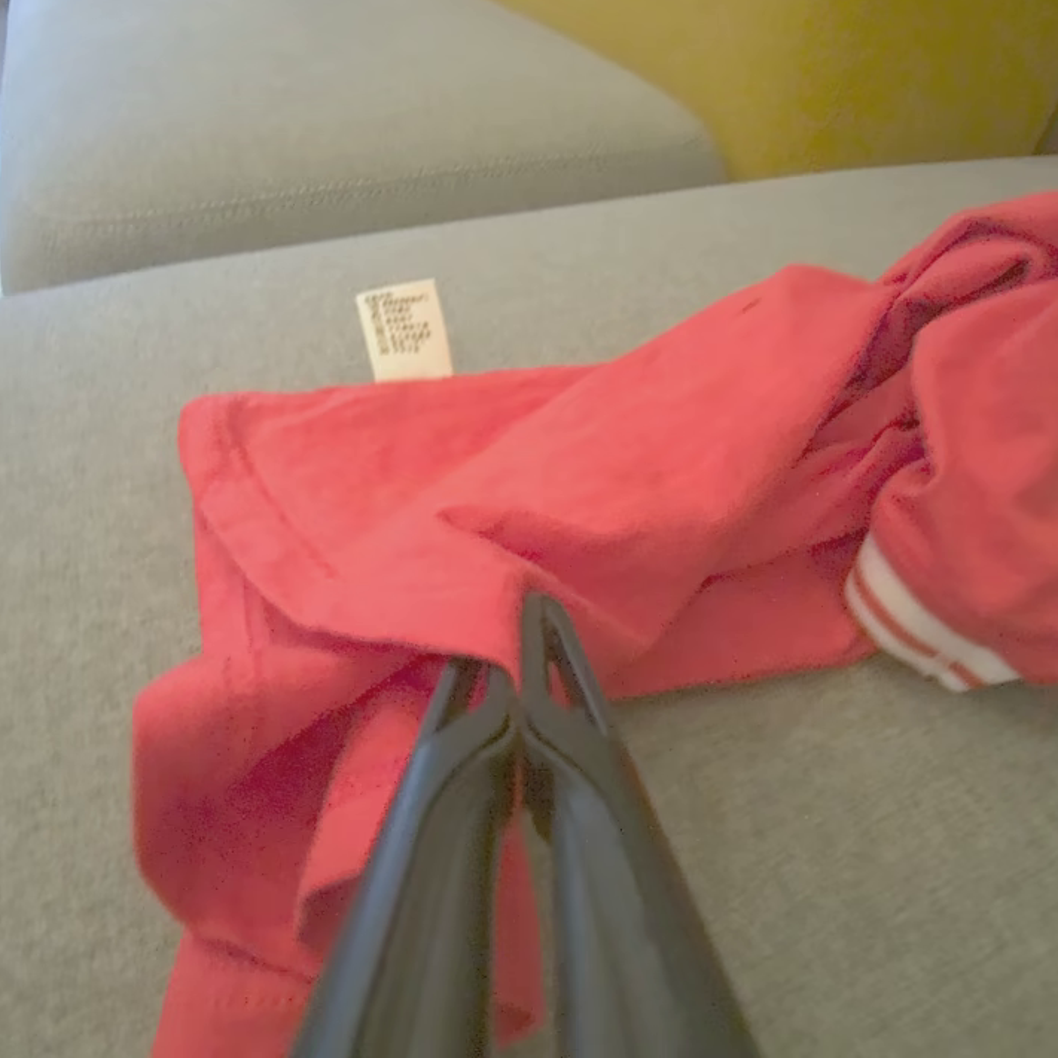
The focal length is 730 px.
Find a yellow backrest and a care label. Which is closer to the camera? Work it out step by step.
Yellow backrest: at (798, 60), depth ≈ 56.9 cm
Care label: at (406, 331), depth ≈ 22.9 cm
Comparison: 22.9 < 56.9
Closer: care label
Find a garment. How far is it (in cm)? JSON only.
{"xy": [692, 478], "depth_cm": 15.4}
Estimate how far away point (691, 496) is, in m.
0.150
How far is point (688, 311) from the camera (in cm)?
28.0
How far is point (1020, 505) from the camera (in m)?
0.150
